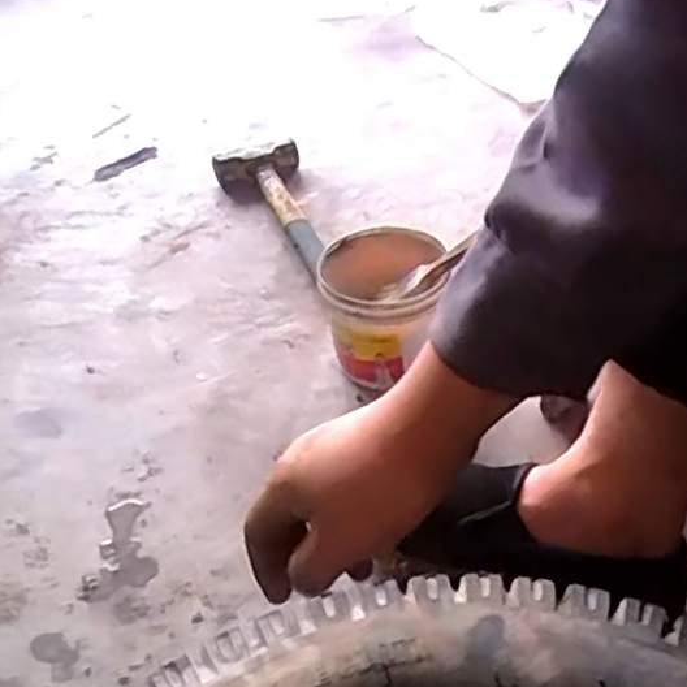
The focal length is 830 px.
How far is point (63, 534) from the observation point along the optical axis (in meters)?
0.700

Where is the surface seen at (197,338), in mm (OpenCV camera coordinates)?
(-152, -5, 874)

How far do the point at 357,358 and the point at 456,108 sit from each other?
24.56 inches

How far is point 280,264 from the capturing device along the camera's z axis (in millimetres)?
957

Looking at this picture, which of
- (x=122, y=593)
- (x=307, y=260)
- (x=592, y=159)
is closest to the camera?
(x=592, y=159)

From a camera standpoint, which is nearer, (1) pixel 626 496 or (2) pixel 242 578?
(1) pixel 626 496

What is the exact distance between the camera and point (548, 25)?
1.457 metres

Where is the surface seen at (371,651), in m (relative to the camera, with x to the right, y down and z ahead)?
(0.016, 0.170, 0.467)

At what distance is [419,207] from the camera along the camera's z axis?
1.034 meters

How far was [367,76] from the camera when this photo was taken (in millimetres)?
1348

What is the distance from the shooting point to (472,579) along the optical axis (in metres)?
0.521

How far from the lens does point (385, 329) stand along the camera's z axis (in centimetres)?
73.4

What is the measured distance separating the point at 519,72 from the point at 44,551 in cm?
106.8

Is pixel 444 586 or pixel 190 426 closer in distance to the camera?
pixel 444 586

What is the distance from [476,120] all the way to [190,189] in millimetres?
433

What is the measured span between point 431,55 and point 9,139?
0.699 m

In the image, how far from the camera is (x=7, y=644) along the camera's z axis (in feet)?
2.091

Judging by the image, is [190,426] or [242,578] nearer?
[242,578]

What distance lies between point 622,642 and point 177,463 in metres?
0.420

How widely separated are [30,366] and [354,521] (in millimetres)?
573

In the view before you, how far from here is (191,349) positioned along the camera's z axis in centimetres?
86.3

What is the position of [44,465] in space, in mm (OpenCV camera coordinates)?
(-265, 107, 759)

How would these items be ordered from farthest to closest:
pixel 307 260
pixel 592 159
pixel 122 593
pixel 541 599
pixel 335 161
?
1. pixel 335 161
2. pixel 307 260
3. pixel 122 593
4. pixel 541 599
5. pixel 592 159
